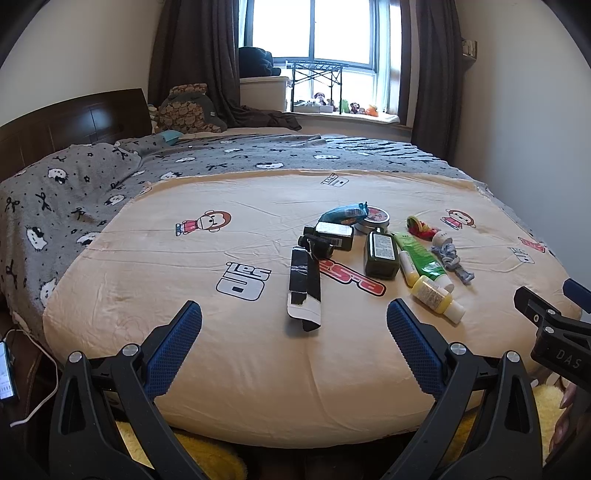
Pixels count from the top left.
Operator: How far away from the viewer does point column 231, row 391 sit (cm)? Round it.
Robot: It's about 18 cm away.
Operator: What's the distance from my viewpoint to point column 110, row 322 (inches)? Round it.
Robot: Roughly 9 in.
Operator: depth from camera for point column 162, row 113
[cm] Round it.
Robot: Maybe 131 cm.
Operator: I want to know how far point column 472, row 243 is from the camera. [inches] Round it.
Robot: I'd say 15 in.
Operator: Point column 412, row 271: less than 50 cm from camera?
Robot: yes
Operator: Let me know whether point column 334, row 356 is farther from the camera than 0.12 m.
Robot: yes
